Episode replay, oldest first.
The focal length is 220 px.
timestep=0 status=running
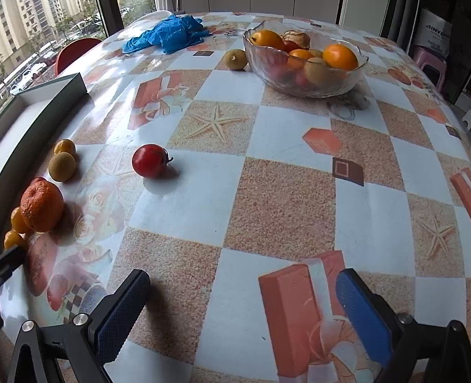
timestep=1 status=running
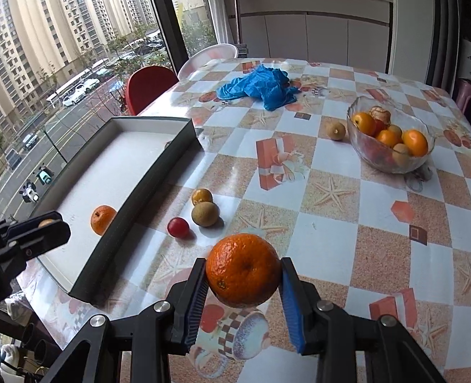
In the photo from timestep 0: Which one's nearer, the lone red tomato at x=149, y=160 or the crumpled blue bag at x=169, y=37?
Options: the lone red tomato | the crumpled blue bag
the lone red tomato

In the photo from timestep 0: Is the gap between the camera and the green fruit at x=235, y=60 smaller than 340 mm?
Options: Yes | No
Yes

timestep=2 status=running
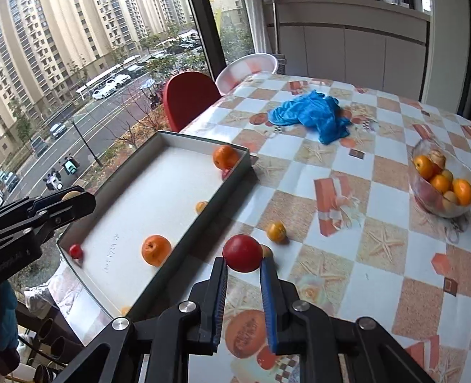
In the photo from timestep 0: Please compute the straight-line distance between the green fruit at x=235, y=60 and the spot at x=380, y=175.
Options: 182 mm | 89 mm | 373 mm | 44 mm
182 mm

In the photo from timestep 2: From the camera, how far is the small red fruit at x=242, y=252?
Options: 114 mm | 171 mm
114 mm

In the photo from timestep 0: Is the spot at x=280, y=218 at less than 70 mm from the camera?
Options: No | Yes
No

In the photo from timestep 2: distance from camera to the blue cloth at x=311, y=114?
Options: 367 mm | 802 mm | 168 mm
367 mm

